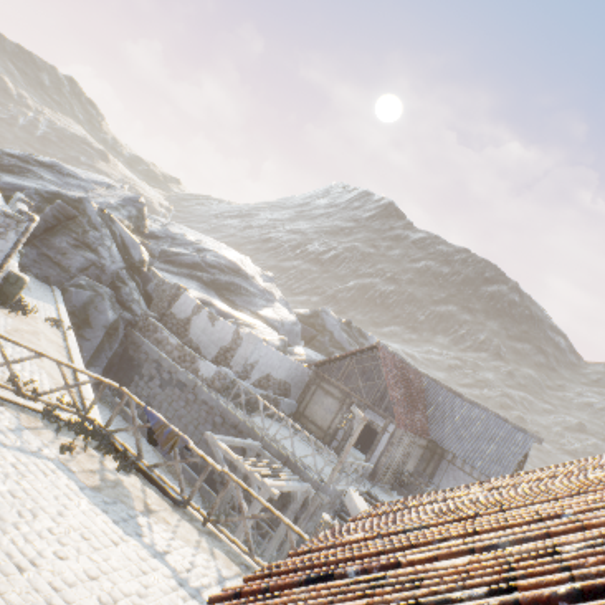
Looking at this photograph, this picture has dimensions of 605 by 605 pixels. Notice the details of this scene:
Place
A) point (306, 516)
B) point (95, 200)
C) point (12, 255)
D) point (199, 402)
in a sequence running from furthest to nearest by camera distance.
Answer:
point (95, 200)
point (199, 402)
point (306, 516)
point (12, 255)

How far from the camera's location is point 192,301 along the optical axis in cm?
2893

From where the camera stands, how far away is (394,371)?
1108 inches

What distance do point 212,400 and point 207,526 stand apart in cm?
1252

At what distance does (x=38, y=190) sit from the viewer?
30007mm

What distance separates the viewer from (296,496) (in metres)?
20.4

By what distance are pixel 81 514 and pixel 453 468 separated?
2396 centimetres

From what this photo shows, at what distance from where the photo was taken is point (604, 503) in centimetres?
359

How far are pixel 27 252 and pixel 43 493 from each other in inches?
842

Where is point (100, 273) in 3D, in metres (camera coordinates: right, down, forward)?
(-10.50, -1.64, 28.18)

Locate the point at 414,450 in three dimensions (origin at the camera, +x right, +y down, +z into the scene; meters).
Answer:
(6.09, 7.82, 29.24)

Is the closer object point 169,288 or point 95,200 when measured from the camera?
point 169,288

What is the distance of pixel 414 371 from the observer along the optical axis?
32258 millimetres

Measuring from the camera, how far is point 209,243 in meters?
44.8

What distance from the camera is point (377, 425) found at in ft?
88.8

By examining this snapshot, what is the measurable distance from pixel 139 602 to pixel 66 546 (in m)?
1.45

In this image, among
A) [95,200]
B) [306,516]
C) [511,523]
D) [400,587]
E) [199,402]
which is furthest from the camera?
[95,200]

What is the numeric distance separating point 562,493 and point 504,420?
92.2 feet

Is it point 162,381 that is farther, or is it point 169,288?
point 169,288

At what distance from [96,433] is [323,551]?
9695 mm

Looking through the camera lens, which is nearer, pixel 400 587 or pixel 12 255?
pixel 400 587

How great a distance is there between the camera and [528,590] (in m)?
2.18

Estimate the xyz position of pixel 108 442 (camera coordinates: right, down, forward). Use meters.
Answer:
(-4.48, 3.17, 12.98)
